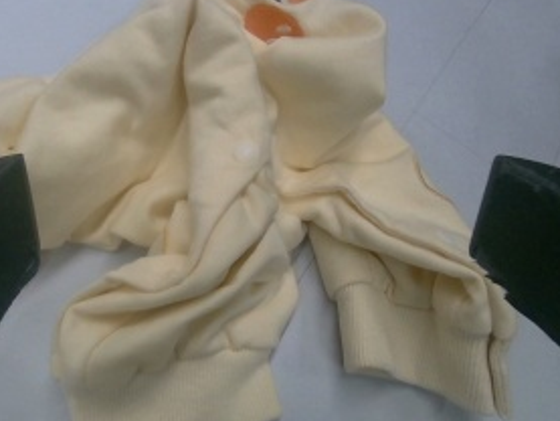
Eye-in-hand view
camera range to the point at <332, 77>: 0.191m
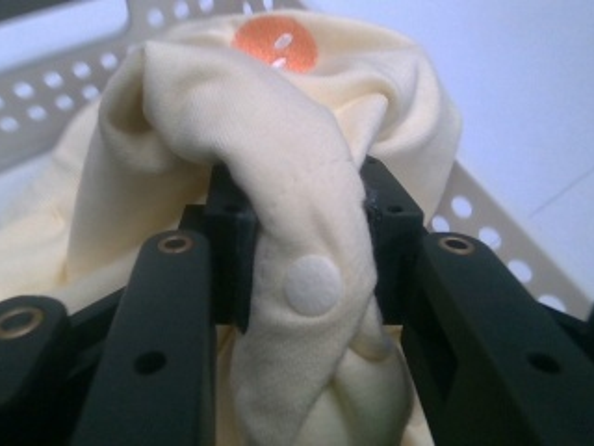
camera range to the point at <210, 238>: 0.083m
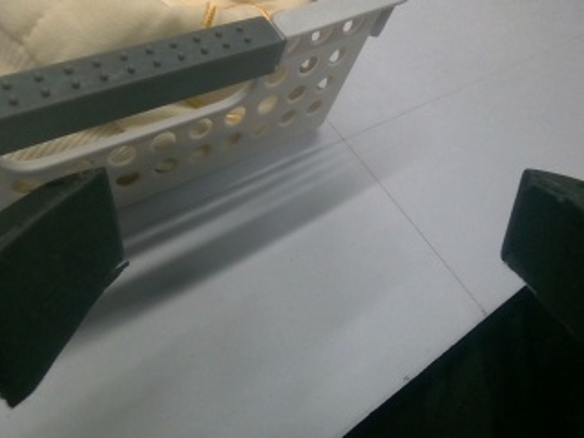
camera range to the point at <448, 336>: 0.167m
